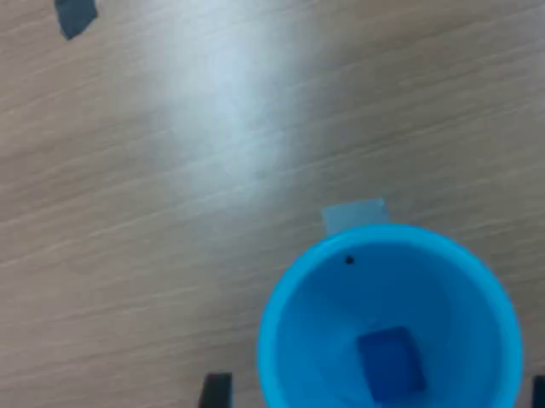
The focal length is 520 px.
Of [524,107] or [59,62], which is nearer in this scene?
[524,107]

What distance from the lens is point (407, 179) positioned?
0.902ft

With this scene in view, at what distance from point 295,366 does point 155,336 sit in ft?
0.304

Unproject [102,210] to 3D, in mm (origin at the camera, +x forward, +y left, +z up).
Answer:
(297, 96, -3)

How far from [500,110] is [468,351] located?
12.3 cm

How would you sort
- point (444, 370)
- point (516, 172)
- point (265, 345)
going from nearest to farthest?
point (265, 345) < point (444, 370) < point (516, 172)

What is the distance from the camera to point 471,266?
199 millimetres

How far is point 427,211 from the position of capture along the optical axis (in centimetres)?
27.3

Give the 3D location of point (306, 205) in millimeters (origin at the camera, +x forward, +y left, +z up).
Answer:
(282, -19, 0)

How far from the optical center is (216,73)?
290 millimetres

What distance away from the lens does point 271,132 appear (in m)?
0.285

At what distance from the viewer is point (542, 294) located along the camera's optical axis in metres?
0.265

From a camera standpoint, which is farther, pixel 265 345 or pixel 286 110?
pixel 286 110

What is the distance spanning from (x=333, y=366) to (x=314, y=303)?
1.35 inches

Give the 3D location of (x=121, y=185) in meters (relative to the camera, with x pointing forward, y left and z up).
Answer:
(0.296, 0.085, 0.011)

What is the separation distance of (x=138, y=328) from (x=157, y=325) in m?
0.011

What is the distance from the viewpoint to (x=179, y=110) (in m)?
0.292

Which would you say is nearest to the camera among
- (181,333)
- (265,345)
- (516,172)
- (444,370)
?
(265,345)

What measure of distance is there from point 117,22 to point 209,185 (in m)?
0.107

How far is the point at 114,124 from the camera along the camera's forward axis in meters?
0.297

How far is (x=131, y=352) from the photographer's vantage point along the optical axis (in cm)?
29.2

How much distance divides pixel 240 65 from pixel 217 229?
0.092m

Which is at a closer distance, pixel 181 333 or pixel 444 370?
pixel 444 370
